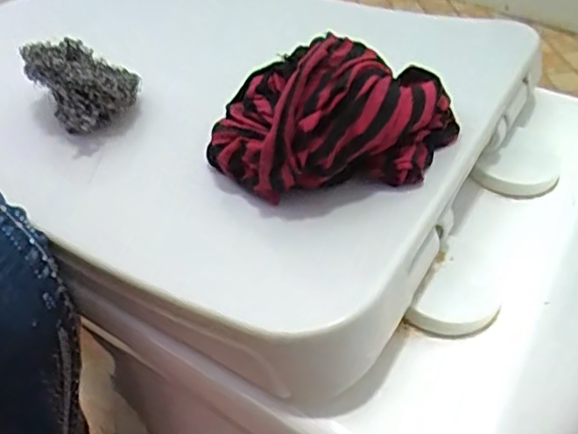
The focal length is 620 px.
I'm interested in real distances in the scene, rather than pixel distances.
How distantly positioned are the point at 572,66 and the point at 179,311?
130.2cm

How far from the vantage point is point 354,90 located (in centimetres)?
32.2

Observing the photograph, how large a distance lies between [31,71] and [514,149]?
331 millimetres

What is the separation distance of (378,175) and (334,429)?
140 millimetres

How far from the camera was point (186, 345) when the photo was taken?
329 millimetres

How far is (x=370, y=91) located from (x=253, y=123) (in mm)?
72

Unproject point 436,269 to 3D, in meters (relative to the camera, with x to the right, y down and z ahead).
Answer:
(0.086, 0.031, 0.359)

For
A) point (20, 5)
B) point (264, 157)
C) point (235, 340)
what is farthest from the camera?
point (20, 5)

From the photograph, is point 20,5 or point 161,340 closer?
point 161,340

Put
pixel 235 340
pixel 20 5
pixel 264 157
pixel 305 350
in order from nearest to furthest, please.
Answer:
pixel 305 350
pixel 235 340
pixel 264 157
pixel 20 5

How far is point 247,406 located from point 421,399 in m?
0.10

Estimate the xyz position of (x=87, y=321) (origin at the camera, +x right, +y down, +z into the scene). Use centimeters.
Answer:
(-12.8, 6.7, 39.2)

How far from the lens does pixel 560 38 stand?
1515 mm

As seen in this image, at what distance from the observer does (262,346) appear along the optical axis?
28.7 centimetres

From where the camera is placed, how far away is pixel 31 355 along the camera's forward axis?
0.32m

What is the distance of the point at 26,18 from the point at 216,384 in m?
0.87

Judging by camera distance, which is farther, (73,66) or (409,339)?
(73,66)

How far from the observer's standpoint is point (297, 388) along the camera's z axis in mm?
293

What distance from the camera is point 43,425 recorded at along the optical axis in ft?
1.19

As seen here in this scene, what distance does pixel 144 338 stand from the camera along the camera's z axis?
35.4 centimetres

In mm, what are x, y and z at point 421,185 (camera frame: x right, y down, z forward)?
(75, -18, 347)

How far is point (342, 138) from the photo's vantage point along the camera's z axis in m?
0.32
